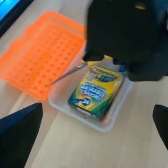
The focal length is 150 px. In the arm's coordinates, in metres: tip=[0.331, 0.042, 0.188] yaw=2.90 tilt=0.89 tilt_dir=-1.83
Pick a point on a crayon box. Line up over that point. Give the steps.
Crayon box: at (96, 91)
Spot straight below the gripper: (88, 151)
Error right in the picture ≈ 0.017 m
Error up in the picture ≈ 0.108 m
Picture right, in the arm's axes = (cos(yaw), sin(yaw)) = (cos(2.90), sin(2.90)) = (-0.971, 0.239)
Picture up, in the arm's axes = (-sin(yaw), cos(yaw)) = (-0.239, -0.971)
Move = error right * picture right + error up * picture up = 0.017 * (-0.971, 0.239) + 0.108 * (-0.239, -0.971) = (-0.042, -0.101) m
Goal = tip + move = (0.331, 0.042) + (-0.042, -0.101) = (0.289, -0.059) m
Distance to move = sqrt((-0.042)^2 + (-0.101)^2) = 0.109 m
Lined up before moving (within 0.02 m)? 0.109 >= 0.02, so no
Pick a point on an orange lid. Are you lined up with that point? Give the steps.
Orange lid: at (38, 63)
Spot straight below the gripper: (88, 151)
Error right in the picture ≈ -0.116 m
Error up in the picture ≈ 0.193 m
Picture right, in the arm's axes = (cos(yaw), sin(yaw)) = (cos(2.90), sin(2.90)) = (-0.971, 0.239)
Picture up, in the arm's axes = (-sin(yaw), cos(yaw)) = (-0.239, -0.971)
Move = error right * picture right + error up * picture up = -0.116 * (-0.971, 0.239) + 0.193 * (-0.239, -0.971) = (0.067, -0.215) m
Goal = tip + move = (0.331, 0.042) + (0.067, -0.215) = (0.398, -0.173) m
Distance to move = sqrt(0.067^2 + (-0.215)^2) = 0.225 m
Lined up (within 0.02 m)? 0.225 >= 0.02, so no
